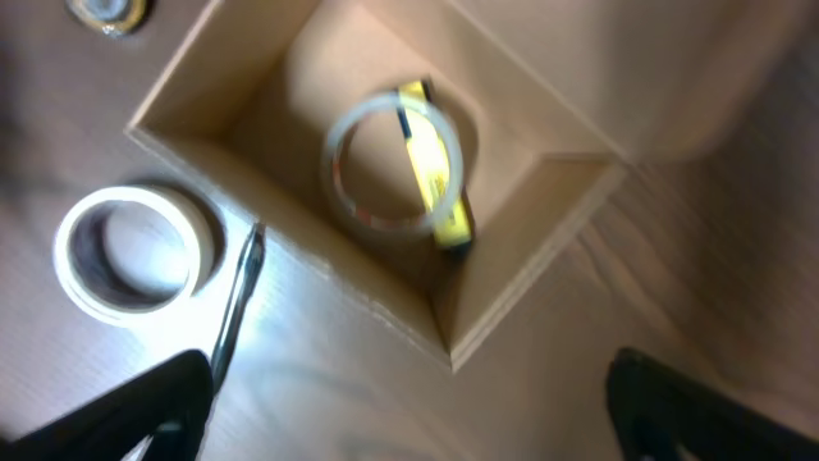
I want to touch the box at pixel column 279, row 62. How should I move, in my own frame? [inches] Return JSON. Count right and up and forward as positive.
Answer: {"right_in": -3.3, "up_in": 2.3, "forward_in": 8.7}
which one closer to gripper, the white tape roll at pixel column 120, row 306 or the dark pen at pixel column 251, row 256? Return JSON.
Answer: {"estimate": "dark pen"}
